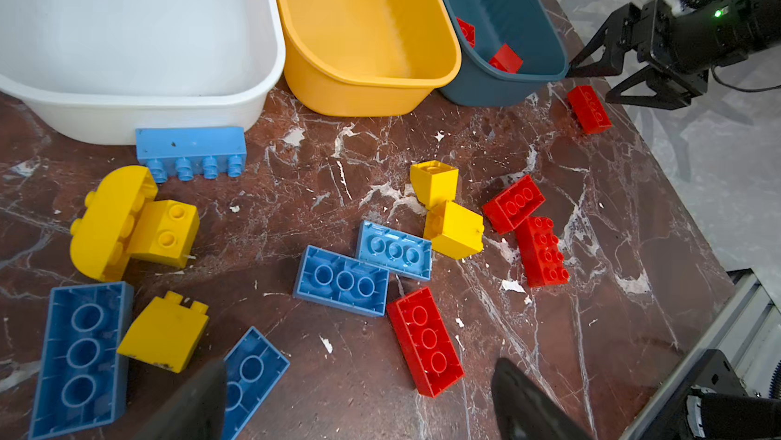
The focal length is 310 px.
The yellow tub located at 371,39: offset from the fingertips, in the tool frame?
0.7 in to the right, 3.2 in up, 12.5 in forward
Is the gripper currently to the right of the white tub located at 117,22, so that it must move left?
Yes
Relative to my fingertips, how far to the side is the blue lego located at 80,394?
5.4 in to the left
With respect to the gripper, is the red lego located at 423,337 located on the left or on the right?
Right
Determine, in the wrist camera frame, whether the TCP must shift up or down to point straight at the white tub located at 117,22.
Up
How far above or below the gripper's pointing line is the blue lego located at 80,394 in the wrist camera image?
2.5 in down
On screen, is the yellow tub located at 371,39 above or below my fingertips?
Above
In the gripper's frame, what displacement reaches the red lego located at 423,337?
2.0 in to the right, 4.1 in down, 4.2 in forward
